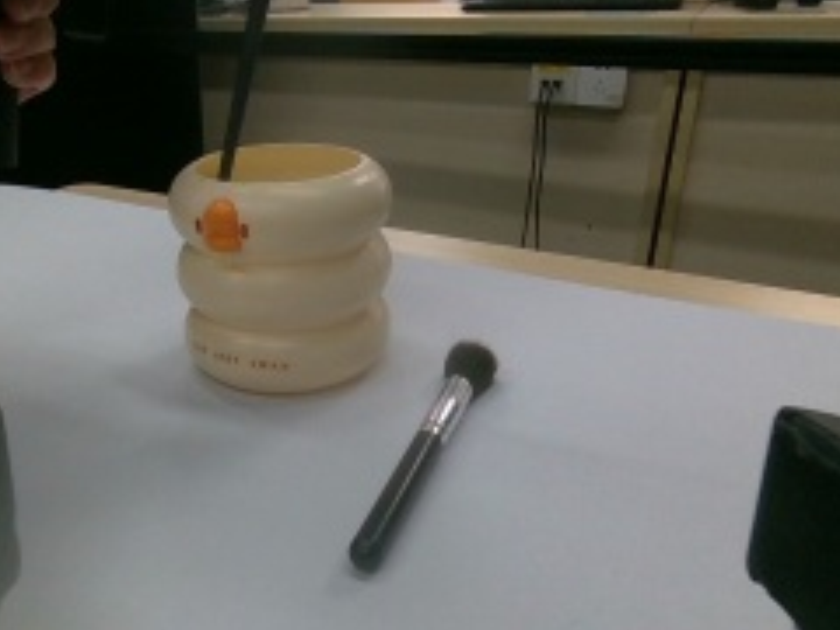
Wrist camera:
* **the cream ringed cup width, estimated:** 0.096 m
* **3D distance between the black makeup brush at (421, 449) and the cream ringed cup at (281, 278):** 0.095 m
